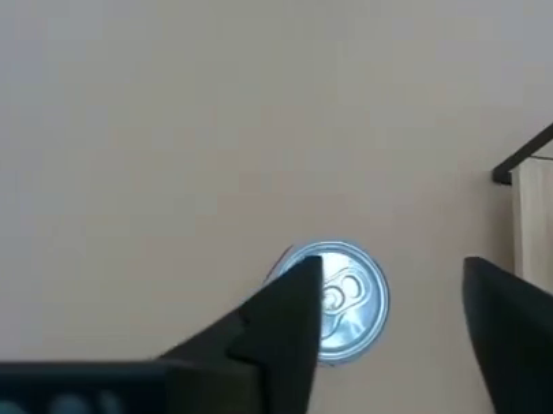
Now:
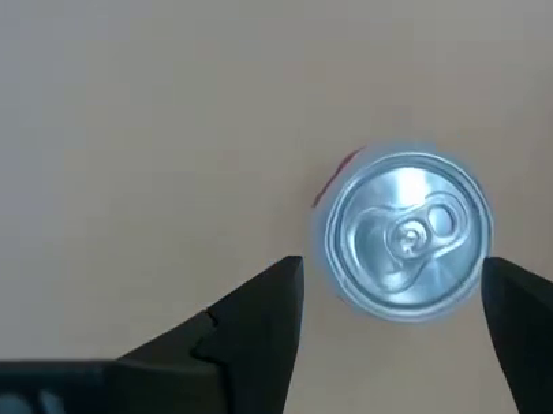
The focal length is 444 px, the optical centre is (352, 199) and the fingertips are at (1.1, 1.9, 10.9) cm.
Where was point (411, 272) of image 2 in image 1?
[332, 324]
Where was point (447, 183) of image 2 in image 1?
[353, 261]
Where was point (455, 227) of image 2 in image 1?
[361, 290]
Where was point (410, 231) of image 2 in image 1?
[330, 294]
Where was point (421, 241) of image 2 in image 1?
[338, 301]
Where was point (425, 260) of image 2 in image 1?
[341, 314]
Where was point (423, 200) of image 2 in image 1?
[338, 273]
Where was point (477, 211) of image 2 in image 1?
[375, 279]
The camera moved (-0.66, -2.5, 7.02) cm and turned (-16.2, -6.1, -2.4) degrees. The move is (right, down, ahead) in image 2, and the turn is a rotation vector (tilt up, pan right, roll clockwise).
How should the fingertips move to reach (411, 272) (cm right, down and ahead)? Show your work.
Same point in image 1: (332, 324)
Lens distortion: small
Corrected for the turn = (332, 324) rotated by (16.2, 6.1, 2.4) degrees = (377, 195)
Disparity in y = 195 - 272 = -77 px
Pixels from centre = 195 - 199 = -4 px
Depth = (focal length · move down - pixels from centre · move ahead) / disparity = (444 · (-2.5) - (-4) · 7.02) / (-77) = (-1110 - (-28.08)) / (-77) = -1081.92 / (-77) = 14.1 cm
Right of the camera = (x - centre x) · depth / focal length = (411 - 352) · 14.1 / 444 = 1.9 cm
Down from the camera = (y - centre y) · depth / focal length = (272 - 199) · 14.1 / 444 = 2.3 cm
From the fingertips = (right, down, depth) - fingertips = (1.9, 2.3, 14.1) - (1.1, 1.9, 10.9) = (0.8, 0.4, 3.2) cm
Between the fingers? no
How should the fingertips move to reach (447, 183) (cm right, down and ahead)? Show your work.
Same point in image 1: (353, 261)
Lens distortion: small
Corrected for the turn = (353, 261) rotated by (16.2, 6.1, 2.4) degrees = (401, 136)
Disparity in y = 136 - 183 = -47 px
Pixels from centre = 136 - 199 = -63 px
Depth = (focal length · move down - pixels from centre · move ahead) / disparity = (444 · (-2.5) - (-63) · 7.02) / (-47) = (-1110 - (-442.26)) / (-47) = -667.74 / (-47) = 14.2 cm
Right of the camera = (x - centre x) · depth / focal length = (447 - 352) · 14.2 / 444 = 3.0 cm
Down from the camera = (y - centre y) · depth / focal length = (183 - 199) · 14.2 / 444 = -0.5 cm
From the fingertips = (right, down, depth) - fingertips = (3.0, -0.5, 14.2) - (1.1, 1.9, 10.9) = (1.9, -2.4, 3.3) cm
Between the fingers? no
